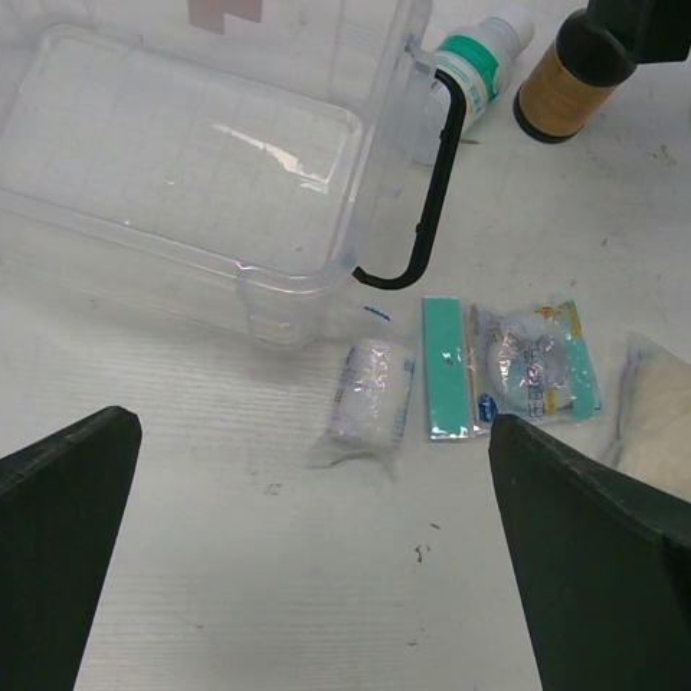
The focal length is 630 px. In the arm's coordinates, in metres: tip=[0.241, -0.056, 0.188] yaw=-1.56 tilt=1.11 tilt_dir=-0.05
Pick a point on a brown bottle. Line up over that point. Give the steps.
Brown bottle: pixel (583, 68)
Going straight down, the gripper lands at: (280, 460)
Error right in the image ≈ 0.145 m
Error up in the image ≈ 0.197 m
Image right, in the arm's axes = (cos(yaw), sin(yaw)) = (cos(-1.56), sin(-1.56)) = (0.011, -1.000)
Image up, in the arm's axes = (-sin(yaw), cos(yaw)) = (1.000, 0.011)
Move = error right × image right + error up × image up = 0.145 × (0.011, -1.000) + 0.197 × (1.000, 0.011) = (0.199, -0.143) m
New position = tip + move = (0.241, -0.056) + (0.199, -0.143) = (0.440, -0.199) m
Distance to move = √(0.199² + (-0.143)²) = 0.245 m
Lined up already (within 0.02 m)? 0.245 ≥ 0.02, so no
